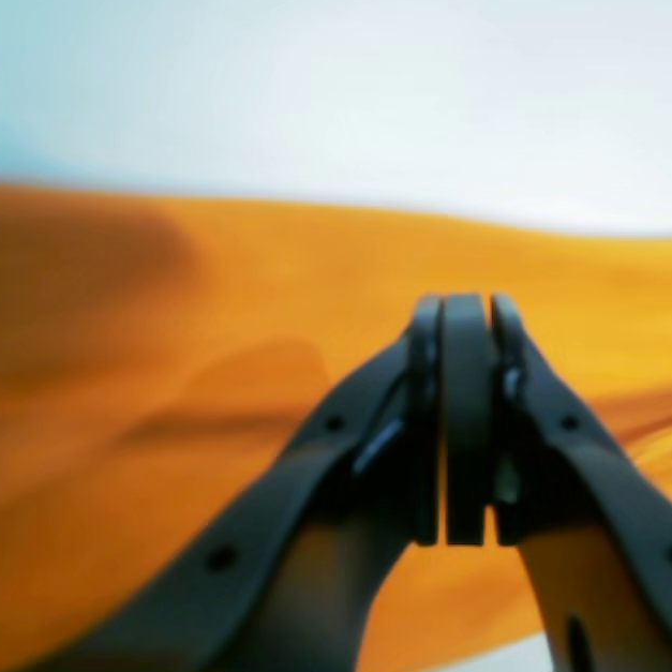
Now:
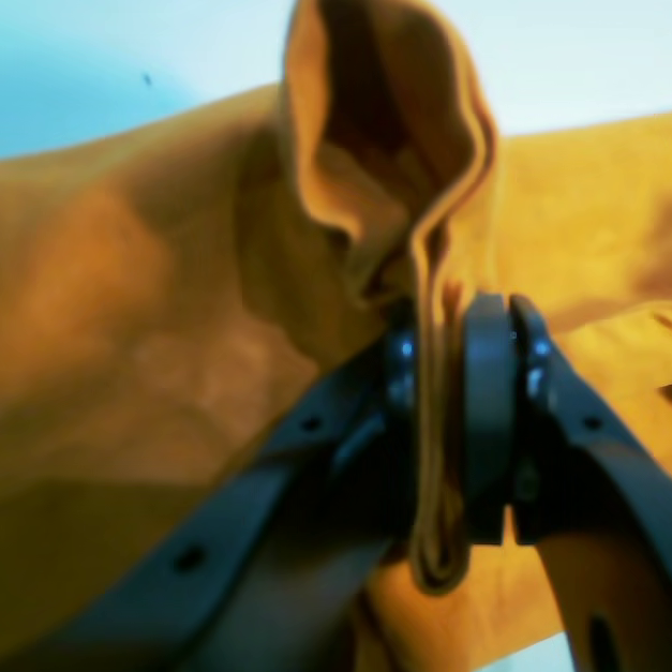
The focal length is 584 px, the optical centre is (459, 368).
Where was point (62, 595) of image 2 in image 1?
hidden
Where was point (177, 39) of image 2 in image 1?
[536, 26]
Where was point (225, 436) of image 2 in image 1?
hidden
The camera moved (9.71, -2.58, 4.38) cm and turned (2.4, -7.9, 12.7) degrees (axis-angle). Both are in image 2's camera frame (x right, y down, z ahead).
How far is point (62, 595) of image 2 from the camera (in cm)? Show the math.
Same point in image 1: hidden, so can't triangulate
Estimated depth ≈ 13.5 cm
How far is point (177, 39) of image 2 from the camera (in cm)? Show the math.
Same point in image 1: (536, 26)
Lens distortion: small
Corrected for the turn = (536, 26) rotated by (-2.4, 7.9, -12.7) degrees = (541, 35)
Parallax in x = 541 - 177 = 364 px
Pixels from centre = 541 - 459 = 82 px
Depth = (focal length × move right - pixels from centre × move ahead) / parallax = (584 × 9.71 - 82 × 4.38) / 364 = (5670.64 - 359.16) / 364 = 5311.48 / 364 = 14.6 cm
